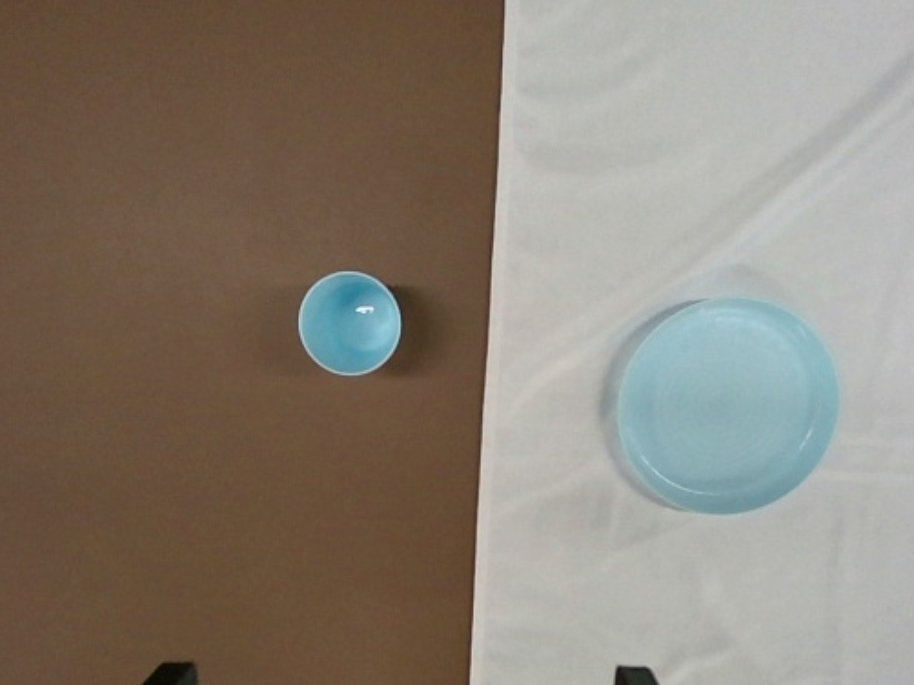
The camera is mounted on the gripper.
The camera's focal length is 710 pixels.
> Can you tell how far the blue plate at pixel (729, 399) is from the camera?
It's about 23.7 inches away.
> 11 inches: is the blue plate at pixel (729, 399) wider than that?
No
